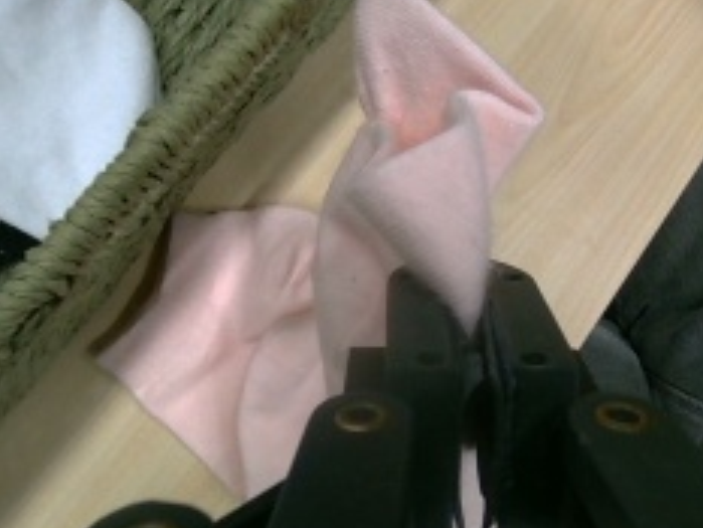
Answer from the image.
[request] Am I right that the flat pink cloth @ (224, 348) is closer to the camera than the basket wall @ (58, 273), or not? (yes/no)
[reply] No.
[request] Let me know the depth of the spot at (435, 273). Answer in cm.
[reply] 10.7 cm.
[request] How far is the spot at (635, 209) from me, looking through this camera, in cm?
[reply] 29.8 cm.
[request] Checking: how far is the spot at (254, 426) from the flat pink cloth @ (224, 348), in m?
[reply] 0.031 m.
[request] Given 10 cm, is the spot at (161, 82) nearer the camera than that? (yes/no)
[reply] No.
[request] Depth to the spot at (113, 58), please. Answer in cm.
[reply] 21.7 cm.
